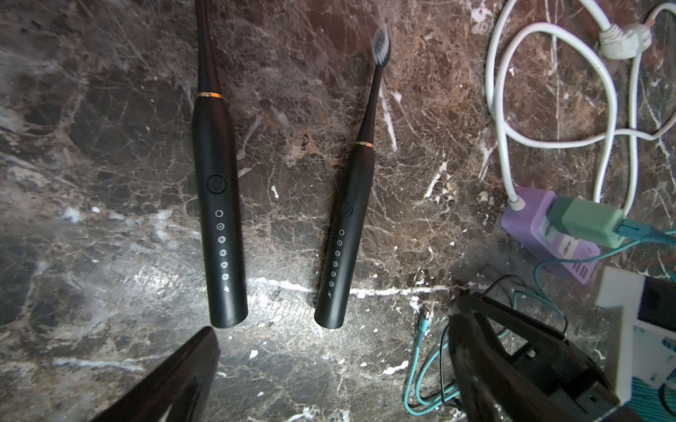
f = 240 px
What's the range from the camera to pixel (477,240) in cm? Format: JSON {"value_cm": 26.3}
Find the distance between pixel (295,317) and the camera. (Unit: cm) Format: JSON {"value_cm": 19.7}
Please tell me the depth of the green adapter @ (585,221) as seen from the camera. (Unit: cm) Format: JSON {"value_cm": 22.1}
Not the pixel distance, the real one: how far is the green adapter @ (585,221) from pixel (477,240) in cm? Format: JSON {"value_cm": 8.9}
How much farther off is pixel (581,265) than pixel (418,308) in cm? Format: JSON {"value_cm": 4.7}
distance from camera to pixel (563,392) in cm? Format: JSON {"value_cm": 16.7}
